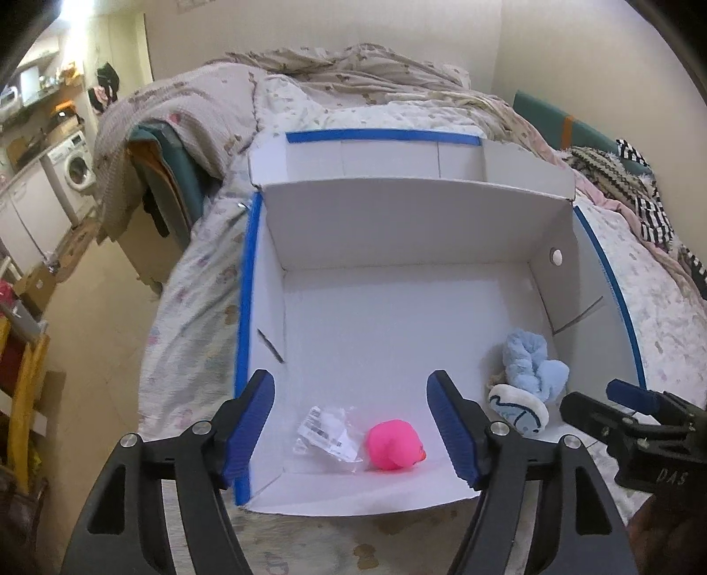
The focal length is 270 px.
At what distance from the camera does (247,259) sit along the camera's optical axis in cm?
16.9

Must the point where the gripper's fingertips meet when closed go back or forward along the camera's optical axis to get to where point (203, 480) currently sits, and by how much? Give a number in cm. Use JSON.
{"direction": "back", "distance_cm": 7.9}

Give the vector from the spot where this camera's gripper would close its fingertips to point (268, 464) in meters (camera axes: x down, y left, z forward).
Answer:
(0.082, 0.058, 0.032)

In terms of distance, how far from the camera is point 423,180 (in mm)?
203

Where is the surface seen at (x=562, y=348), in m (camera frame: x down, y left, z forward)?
(0.057, -0.255, 0.250)

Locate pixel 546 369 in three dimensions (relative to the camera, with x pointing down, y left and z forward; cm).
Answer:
(6.4, -18.3, 20.1)

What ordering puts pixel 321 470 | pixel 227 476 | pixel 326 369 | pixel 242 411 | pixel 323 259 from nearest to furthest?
1. pixel 227 476
2. pixel 242 411
3. pixel 321 470
4. pixel 326 369
5. pixel 323 259

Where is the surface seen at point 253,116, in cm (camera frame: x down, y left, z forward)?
(-53.2, 28.0, 61.8)

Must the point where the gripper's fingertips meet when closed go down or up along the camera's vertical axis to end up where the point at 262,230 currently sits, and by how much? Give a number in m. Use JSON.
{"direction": "up", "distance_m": 0.091}

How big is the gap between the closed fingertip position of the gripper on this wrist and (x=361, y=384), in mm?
124

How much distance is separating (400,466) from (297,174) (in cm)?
40.8

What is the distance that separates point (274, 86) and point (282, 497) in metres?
1.06

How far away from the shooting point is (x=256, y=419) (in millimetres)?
90

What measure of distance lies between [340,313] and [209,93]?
534 millimetres

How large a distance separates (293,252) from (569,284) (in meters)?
0.32

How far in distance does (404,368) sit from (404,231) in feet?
0.44

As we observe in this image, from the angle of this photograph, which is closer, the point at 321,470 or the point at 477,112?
the point at 321,470

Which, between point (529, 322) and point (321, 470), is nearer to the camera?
point (321, 470)

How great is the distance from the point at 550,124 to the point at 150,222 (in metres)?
1.68

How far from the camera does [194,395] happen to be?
24.2 centimetres

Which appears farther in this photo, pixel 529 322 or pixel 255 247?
pixel 529 322

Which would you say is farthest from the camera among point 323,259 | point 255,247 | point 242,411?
point 323,259

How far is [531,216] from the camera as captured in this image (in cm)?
23.8

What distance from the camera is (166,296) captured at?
12.18 inches

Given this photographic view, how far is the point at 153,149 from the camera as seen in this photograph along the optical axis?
0.31 metres

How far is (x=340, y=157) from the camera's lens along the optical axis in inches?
15.20

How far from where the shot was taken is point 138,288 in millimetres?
961
